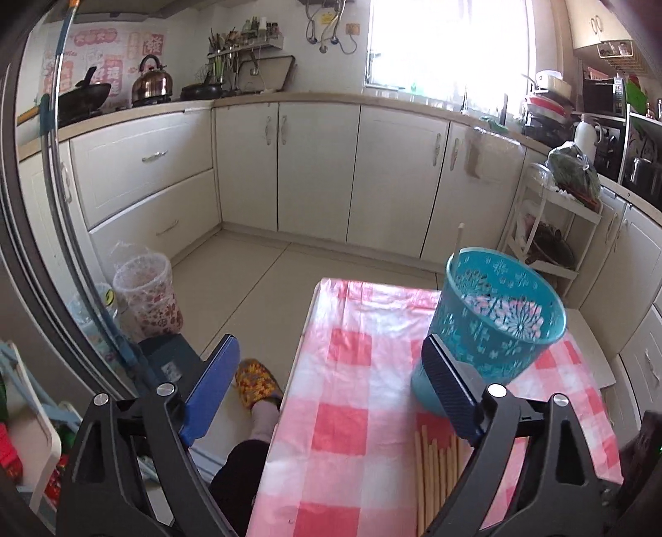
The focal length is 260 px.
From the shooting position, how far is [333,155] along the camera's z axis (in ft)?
3.396

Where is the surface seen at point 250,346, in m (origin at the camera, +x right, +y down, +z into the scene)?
(-0.271, 0.265, 0.817)

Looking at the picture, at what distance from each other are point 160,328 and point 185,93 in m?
1.235

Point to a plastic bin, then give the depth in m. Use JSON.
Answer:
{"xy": [144, 294], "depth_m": 0.626}

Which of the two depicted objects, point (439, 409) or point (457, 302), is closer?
point (457, 302)

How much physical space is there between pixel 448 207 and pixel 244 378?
1.025 meters

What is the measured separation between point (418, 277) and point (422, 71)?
1.249 metres

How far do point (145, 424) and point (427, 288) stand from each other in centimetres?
121.3

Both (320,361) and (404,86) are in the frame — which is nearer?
(320,361)

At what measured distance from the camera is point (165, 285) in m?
0.696

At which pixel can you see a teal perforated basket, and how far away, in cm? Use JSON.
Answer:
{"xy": [497, 326], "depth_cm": 14.8}

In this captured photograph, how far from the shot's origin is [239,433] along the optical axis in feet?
1.825

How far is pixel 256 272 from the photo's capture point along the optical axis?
1154 mm

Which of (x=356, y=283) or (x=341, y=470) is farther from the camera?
(x=356, y=283)

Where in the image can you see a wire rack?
(567, 203)

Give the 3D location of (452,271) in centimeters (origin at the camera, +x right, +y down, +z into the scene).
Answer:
(11.6, 0.2, 21.9)

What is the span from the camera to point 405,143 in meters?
0.927

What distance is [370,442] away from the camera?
214 mm

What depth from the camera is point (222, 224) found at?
1.412 metres

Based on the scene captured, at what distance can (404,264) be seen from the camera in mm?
1269
